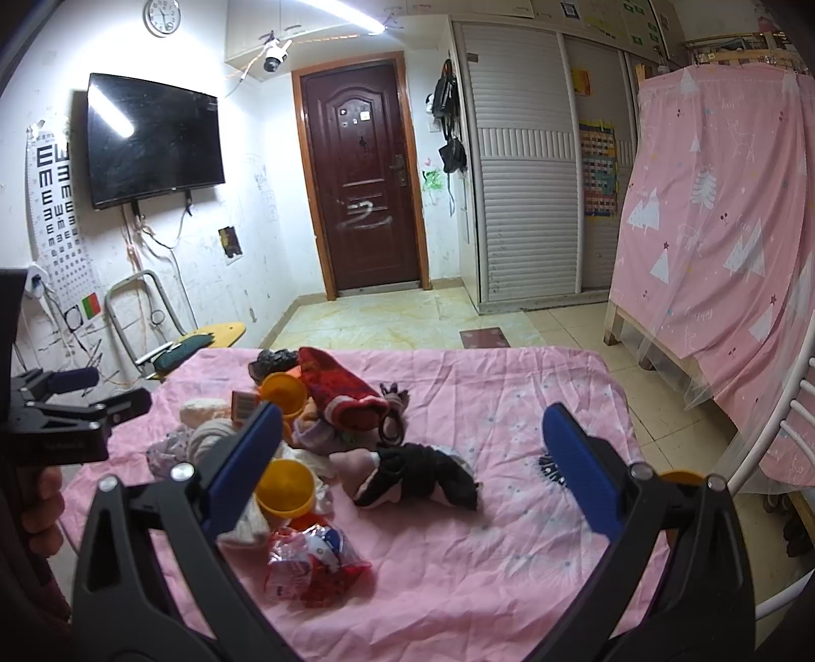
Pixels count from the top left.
Based on the photo, the length of the red knit hat is estimated at eight centimetres.
The red knit hat has a depth from the camera of twenty-two centimetres.
A string stretched from the yellow bin at (284, 493) to the wrinkled pink sheet at (473, 587) would measure fourteen centimetres.
In this image, the depth of the wrinkled pink sheet at (473, 587) is roughly thirteen centimetres.
